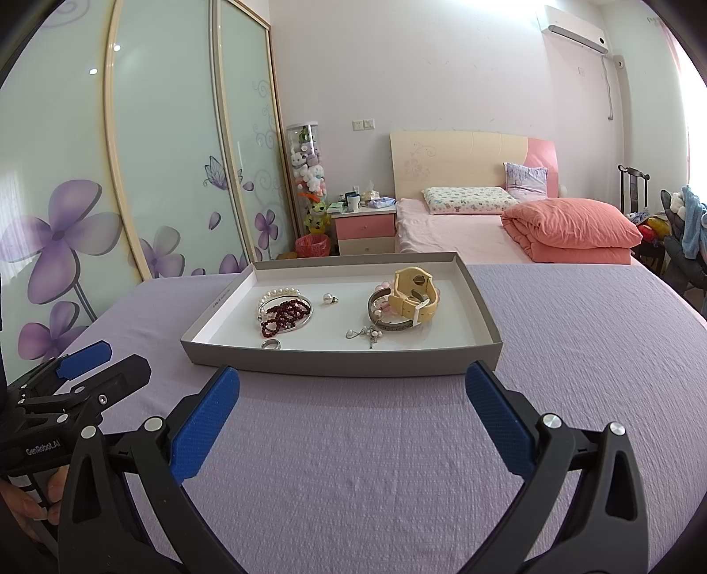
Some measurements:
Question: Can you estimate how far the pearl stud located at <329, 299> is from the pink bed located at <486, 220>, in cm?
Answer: It's about 152.4 cm.

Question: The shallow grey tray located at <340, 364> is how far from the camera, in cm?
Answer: Around 23.1 cm.

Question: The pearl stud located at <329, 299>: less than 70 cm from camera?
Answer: yes

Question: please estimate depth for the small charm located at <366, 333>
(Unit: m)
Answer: Depth: 0.295 m.

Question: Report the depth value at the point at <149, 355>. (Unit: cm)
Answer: Depth: 28.9 cm.

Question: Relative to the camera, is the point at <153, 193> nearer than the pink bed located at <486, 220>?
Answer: yes

